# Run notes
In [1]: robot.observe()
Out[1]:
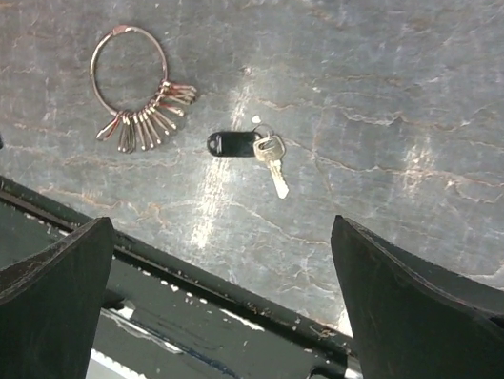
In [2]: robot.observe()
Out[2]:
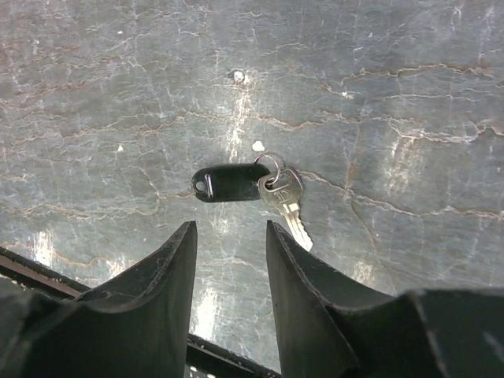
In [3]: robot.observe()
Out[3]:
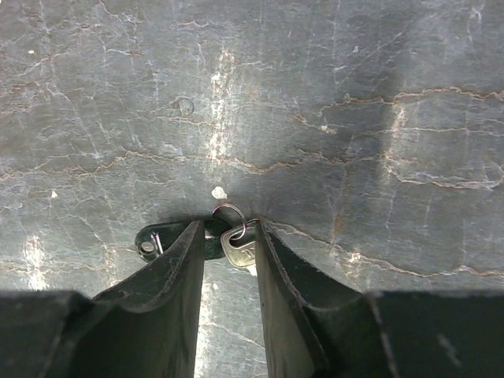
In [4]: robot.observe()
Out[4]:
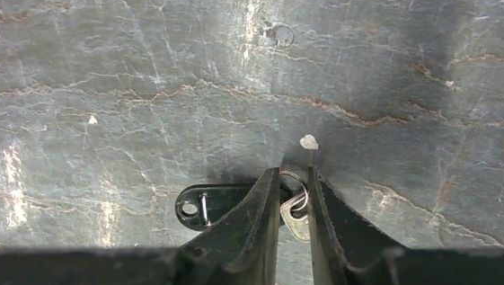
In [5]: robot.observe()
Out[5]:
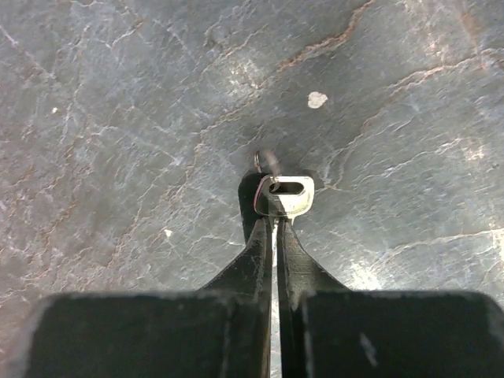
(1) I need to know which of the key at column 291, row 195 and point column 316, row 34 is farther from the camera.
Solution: the key at column 291, row 195
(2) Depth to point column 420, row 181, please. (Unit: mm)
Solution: 129 millimeters
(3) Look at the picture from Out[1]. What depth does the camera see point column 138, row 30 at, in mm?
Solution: 361 millimeters
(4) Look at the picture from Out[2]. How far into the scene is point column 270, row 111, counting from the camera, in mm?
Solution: 191 millimeters
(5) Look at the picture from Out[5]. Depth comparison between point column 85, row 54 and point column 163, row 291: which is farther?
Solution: point column 163, row 291
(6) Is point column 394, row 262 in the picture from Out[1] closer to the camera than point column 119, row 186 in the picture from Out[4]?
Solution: yes
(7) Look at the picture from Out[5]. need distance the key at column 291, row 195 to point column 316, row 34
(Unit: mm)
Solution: 62 millimeters
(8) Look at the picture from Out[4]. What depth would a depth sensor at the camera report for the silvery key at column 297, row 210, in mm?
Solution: 160 millimeters
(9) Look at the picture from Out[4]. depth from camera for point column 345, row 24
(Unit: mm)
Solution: 126 millimeters
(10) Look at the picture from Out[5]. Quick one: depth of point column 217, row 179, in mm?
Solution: 150 millimeters
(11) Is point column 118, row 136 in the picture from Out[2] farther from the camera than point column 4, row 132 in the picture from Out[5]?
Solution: yes
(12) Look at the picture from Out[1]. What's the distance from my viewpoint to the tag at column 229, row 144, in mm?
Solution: 352 millimeters
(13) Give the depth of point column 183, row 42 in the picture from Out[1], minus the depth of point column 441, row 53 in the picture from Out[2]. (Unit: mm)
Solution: 193 millimeters
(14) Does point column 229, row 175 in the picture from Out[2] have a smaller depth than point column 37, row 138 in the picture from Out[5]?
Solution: no
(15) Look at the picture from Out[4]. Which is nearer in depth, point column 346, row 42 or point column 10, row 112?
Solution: point column 346, row 42
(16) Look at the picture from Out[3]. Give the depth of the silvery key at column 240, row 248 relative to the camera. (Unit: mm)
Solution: 158 millimeters
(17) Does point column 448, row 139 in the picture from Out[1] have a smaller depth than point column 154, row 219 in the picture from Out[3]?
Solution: no
